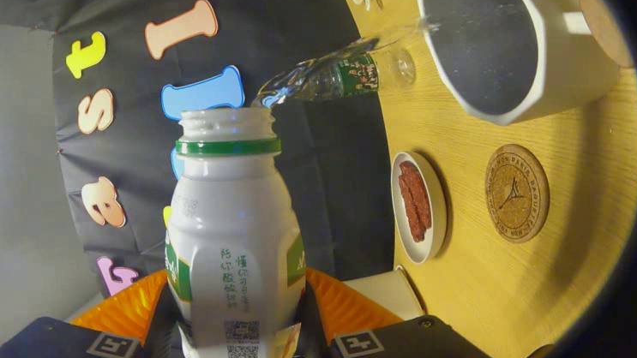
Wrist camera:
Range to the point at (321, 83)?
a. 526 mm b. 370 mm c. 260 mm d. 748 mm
b
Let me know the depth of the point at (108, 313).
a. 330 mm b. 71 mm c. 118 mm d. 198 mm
b
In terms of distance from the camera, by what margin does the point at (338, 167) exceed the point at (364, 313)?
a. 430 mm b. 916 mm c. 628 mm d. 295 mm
c
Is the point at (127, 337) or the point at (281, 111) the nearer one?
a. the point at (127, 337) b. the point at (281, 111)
a
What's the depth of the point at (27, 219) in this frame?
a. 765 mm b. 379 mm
a
